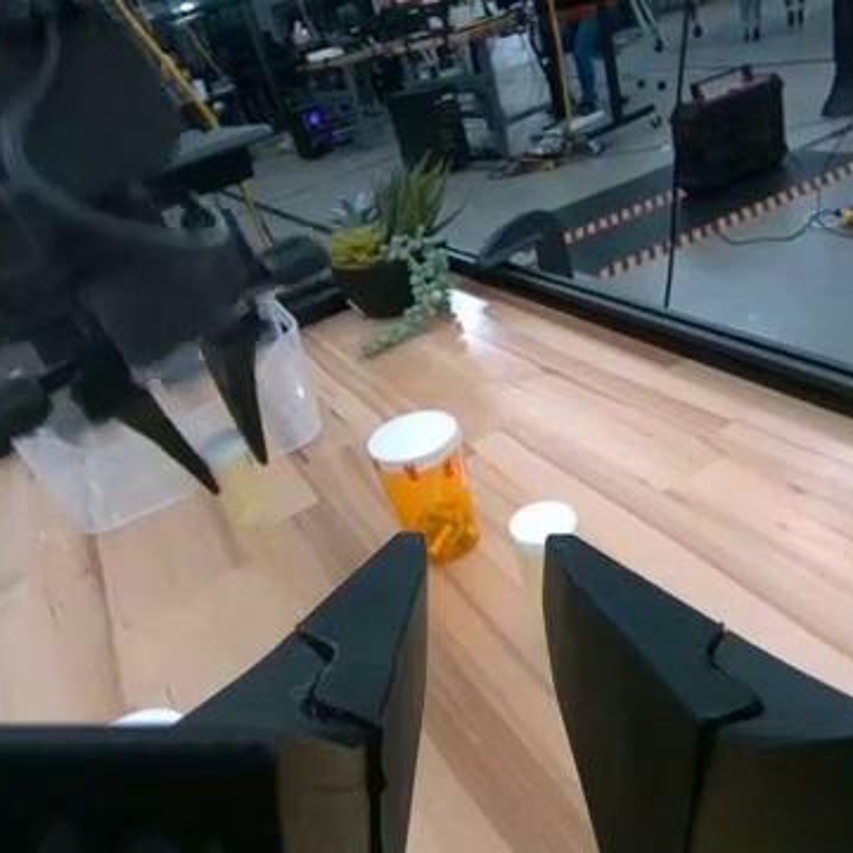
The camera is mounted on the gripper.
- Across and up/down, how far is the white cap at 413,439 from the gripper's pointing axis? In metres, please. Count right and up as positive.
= -0.016, -0.080
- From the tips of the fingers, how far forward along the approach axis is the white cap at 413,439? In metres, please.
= 0.257
